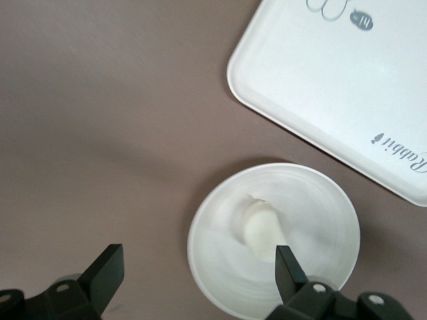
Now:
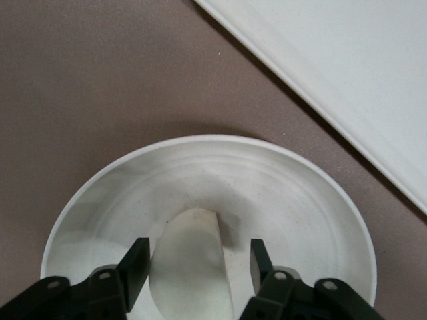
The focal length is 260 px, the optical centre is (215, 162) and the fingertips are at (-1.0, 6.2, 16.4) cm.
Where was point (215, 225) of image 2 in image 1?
[270, 209]
